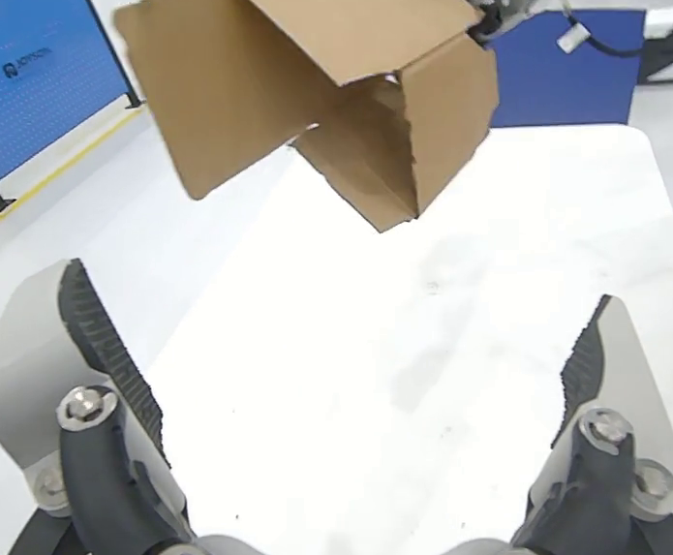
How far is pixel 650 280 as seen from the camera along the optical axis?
19.43 inches

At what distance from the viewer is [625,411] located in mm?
87

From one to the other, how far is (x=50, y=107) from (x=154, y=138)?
72.9 centimetres

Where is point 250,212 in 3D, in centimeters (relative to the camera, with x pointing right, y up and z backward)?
(-39.9, 30.1, -216.8)

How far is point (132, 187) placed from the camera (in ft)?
8.536

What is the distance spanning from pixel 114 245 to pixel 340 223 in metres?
1.808

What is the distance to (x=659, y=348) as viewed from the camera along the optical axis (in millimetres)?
430

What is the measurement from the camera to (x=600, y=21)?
51.48 inches

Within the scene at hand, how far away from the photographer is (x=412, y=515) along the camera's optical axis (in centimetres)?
36.9

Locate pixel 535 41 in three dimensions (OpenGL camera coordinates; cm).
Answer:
(61.9, 73.8, -141.0)

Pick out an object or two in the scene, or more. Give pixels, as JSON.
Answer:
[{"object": "carton", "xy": [316, 82]}]

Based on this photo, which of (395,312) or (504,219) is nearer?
(395,312)

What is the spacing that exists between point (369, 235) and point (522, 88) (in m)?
1.204

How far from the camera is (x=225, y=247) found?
2.002 metres

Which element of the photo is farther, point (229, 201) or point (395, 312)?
point (229, 201)

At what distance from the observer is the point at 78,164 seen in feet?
9.819

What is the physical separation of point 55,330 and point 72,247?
246.9cm

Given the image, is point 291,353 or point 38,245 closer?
point 291,353
